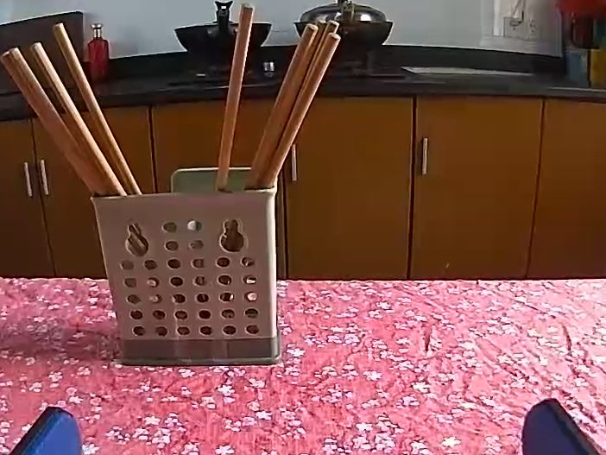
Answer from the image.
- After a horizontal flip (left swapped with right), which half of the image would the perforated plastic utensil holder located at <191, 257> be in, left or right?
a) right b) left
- a) right
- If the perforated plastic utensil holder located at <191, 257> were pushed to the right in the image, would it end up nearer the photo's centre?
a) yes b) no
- a) yes
